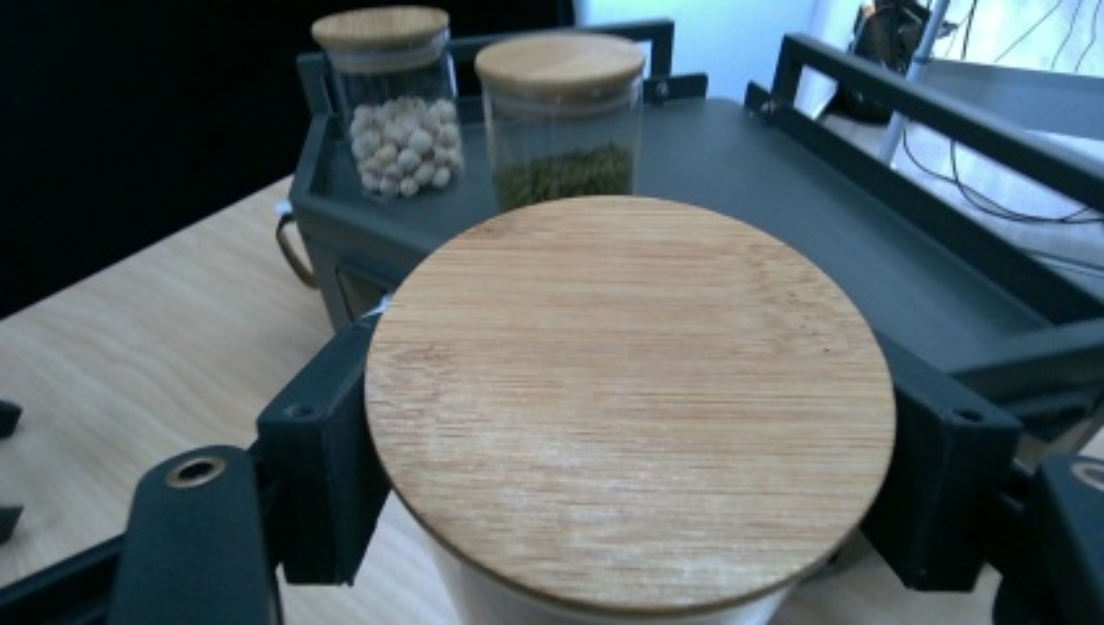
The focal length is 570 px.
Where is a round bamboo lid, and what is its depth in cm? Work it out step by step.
Position in the image: (631, 391)
Opposite edges: (364, 392), (895, 420)
Size in the image = sqrt((895 - 364)**2 + (420 - 392)**2) = 532 px
Actual size ~ 6.4 cm
Depth = focal length * actual size / size in the image = 570 * 6.4 / 532 = 6.9 cm
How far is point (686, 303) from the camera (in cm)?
7.9
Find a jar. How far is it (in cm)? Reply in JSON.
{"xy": [384, 42], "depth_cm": 25.9}
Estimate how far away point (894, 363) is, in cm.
7.8
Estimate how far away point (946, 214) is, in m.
0.26
